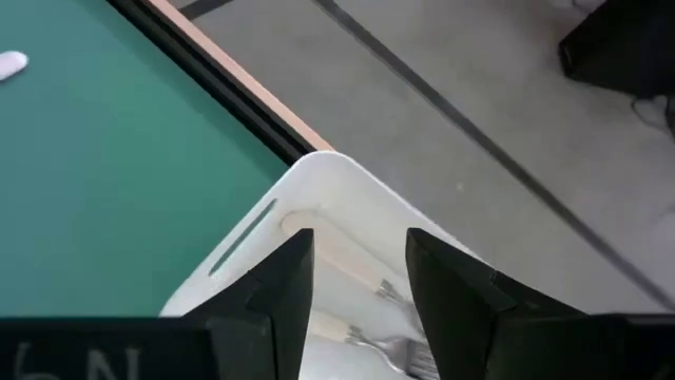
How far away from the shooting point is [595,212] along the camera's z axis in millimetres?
1511

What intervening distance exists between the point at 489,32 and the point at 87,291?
2.069 m

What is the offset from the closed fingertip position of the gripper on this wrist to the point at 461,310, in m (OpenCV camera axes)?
(0.017, 0.008, -0.036)

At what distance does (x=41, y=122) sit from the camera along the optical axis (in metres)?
0.240

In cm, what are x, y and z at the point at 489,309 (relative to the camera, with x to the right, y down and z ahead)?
(2.8, 2.3, 6.3)

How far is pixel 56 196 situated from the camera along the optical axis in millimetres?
225

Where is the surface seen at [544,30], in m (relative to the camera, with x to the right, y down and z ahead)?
(1.197, -0.897, 1.936)

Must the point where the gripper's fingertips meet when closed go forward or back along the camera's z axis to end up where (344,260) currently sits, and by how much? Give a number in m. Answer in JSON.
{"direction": "forward", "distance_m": 0.148}

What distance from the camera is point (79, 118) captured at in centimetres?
24.9

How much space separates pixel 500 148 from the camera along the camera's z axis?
1510 mm

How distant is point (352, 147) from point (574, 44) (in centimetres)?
142.5

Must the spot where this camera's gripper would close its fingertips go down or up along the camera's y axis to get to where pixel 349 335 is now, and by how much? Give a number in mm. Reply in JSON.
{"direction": "down", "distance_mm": 86}

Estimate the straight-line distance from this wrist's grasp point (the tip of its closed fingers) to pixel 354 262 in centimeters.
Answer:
15.3

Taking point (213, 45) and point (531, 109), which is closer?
point (213, 45)

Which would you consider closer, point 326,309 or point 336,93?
point 326,309

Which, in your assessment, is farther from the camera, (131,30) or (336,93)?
(336,93)

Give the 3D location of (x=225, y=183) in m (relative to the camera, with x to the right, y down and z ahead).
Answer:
(-0.084, -0.003, 0.261)

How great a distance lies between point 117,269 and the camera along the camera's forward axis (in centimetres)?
21.9

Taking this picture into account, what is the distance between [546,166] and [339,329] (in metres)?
1.626

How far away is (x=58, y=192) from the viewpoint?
0.227 meters

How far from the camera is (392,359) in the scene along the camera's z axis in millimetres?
242

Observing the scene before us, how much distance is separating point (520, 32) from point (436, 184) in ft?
3.847

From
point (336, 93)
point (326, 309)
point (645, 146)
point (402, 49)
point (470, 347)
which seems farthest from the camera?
point (645, 146)

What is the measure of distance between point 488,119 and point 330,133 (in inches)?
30.21

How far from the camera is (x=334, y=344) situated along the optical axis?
0.237 metres

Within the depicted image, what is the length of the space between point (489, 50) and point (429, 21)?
1.133ft

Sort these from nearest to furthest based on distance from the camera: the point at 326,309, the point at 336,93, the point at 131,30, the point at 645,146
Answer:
the point at 326,309 → the point at 131,30 → the point at 336,93 → the point at 645,146
